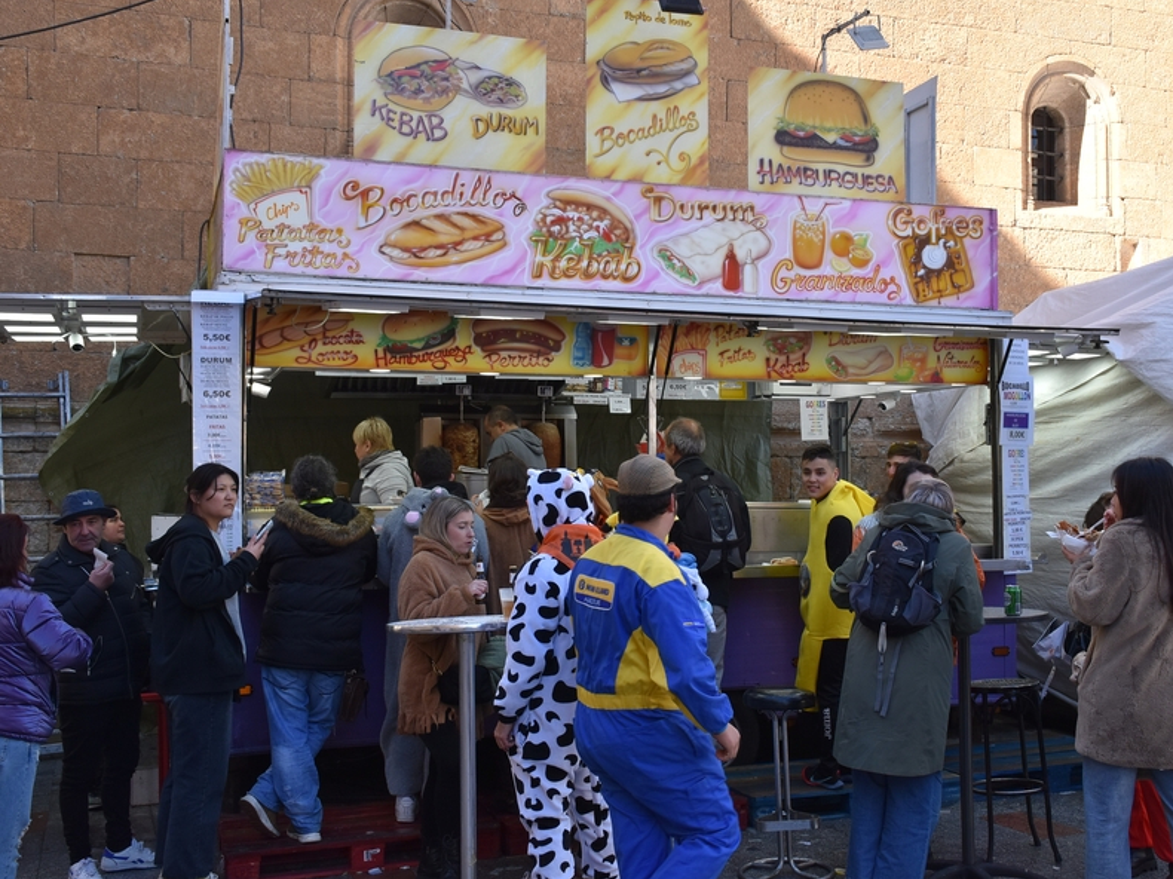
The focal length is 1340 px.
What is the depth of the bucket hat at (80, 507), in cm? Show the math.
Edges: (53, 522), (114, 513)
Actual size ~ 25.9 cm
Size in the image = sqrt((114 - 53)**2 + (522 - 513)**2) = 62 px
Depth = focal length * actual size / size in the image = 1340 * 25.9 / 62 = 559.8 cm
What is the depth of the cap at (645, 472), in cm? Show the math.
Edges: (617, 484), (680, 479)
Actual size ~ 21.3 cm
Size in the image = sqrt((680 - 617)**2 + (484 - 479)**2) = 63 px
Depth = focal length * actual size / size in the image = 1340 * 21.3 / 63 = 453.0 cm
